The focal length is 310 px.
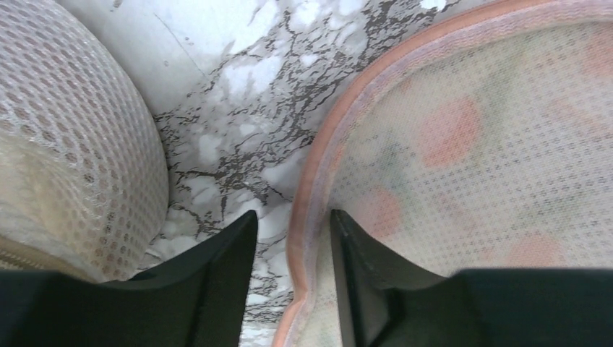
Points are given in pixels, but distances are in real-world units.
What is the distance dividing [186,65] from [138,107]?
0.027 metres

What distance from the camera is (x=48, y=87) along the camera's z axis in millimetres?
98

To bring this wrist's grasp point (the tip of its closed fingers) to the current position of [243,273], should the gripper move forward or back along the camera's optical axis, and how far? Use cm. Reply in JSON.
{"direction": "back", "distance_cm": 3.6}

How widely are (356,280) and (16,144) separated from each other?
102 mm

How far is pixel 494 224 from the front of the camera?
13.6cm

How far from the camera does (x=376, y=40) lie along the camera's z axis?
0.386ft

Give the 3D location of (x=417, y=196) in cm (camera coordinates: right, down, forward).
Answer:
(4.8, 0.9, 13.8)

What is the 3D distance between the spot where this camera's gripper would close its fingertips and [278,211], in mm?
12

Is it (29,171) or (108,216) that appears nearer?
(29,171)

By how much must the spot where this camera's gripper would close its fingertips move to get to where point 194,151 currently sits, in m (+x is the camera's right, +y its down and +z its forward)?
(-0.049, -0.031, 0.004)

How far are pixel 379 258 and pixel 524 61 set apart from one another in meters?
0.088

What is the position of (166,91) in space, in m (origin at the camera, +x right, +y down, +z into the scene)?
(-0.066, -0.040, 0.143)

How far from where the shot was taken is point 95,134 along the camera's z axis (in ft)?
0.351

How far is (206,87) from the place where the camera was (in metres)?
0.139

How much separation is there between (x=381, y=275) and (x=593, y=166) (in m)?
0.108

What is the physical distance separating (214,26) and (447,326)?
0.133m

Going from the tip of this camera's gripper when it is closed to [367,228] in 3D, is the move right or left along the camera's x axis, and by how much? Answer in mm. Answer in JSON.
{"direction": "right", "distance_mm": 35}

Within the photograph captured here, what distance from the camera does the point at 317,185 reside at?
0.136 meters

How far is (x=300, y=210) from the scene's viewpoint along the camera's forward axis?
140 millimetres

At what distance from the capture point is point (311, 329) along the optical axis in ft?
0.599

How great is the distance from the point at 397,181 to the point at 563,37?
75 millimetres

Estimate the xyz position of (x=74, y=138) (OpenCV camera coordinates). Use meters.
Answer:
(-0.076, -0.013, 0.100)

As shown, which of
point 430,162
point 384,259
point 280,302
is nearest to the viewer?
point 384,259

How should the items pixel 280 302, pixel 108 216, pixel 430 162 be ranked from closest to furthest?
pixel 108 216 → pixel 430 162 → pixel 280 302

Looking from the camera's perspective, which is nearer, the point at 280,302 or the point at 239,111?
the point at 239,111

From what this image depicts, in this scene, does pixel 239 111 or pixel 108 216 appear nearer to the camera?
pixel 108 216

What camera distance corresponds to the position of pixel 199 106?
14.3 cm
